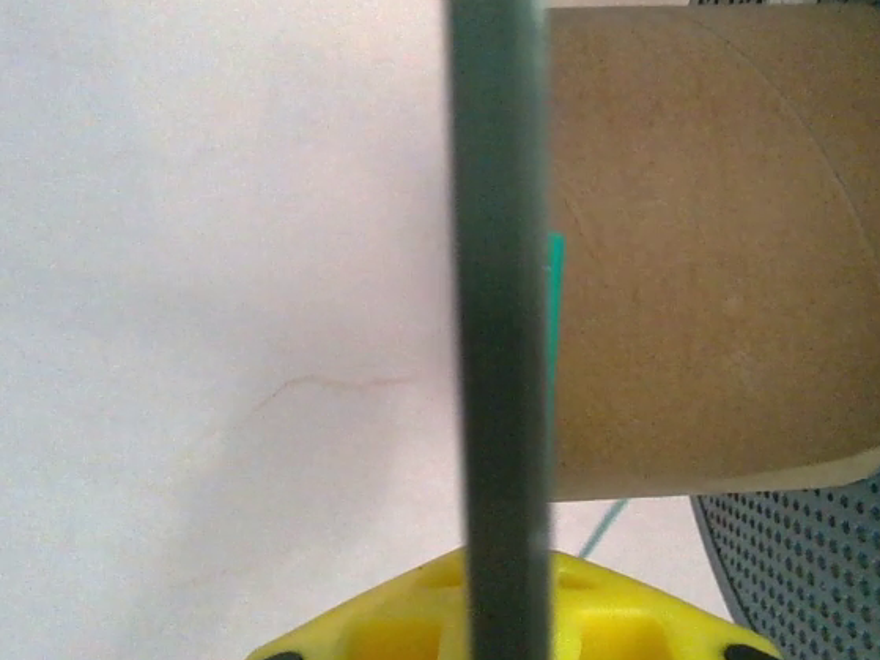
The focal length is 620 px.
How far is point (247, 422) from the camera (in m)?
0.333
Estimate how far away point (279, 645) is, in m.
0.067
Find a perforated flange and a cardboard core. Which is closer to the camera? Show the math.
Perforated flange: at (876, 580), depth ≈ 9.8 cm
Cardboard core: at (761, 178), depth ≈ 7.6 cm
Depths: 7.6 < 9.8
Closer: cardboard core
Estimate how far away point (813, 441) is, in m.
0.086
